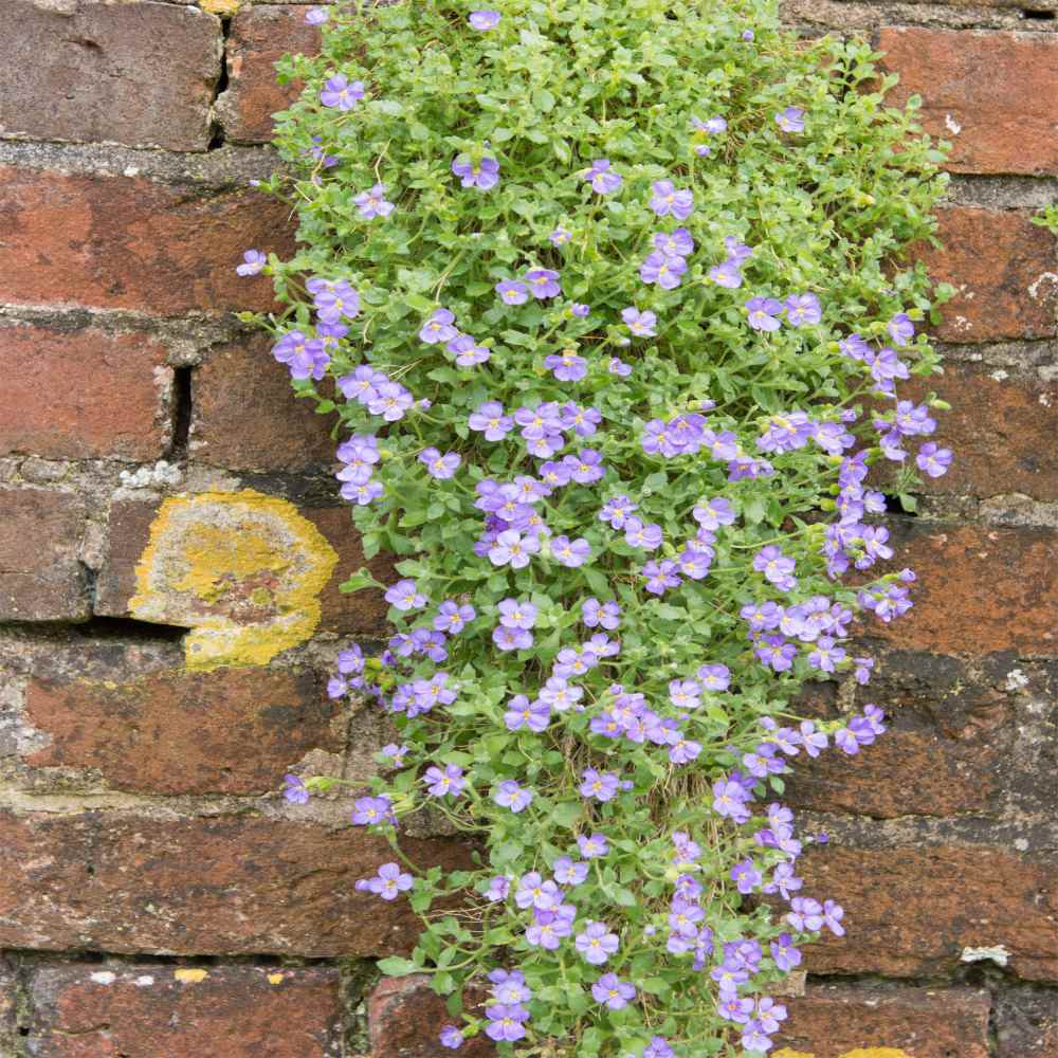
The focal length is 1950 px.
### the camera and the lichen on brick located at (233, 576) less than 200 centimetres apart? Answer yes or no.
Yes.

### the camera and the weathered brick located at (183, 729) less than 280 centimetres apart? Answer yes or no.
Yes.

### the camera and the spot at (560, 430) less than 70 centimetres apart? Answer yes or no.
No.

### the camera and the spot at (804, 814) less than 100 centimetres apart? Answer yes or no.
No.

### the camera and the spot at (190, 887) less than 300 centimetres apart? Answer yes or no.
Yes.

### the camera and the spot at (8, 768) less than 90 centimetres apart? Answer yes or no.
No.

